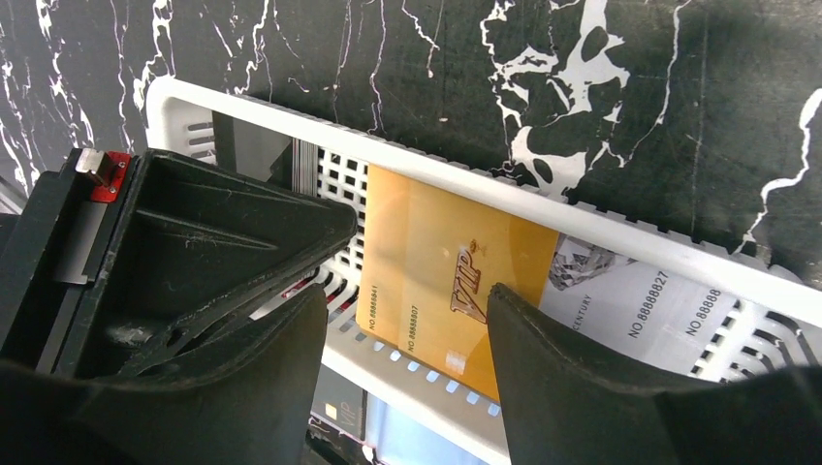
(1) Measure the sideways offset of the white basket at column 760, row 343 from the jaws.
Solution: right 11.4 cm
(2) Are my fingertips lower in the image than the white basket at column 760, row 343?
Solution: no
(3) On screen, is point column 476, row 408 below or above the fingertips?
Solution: below
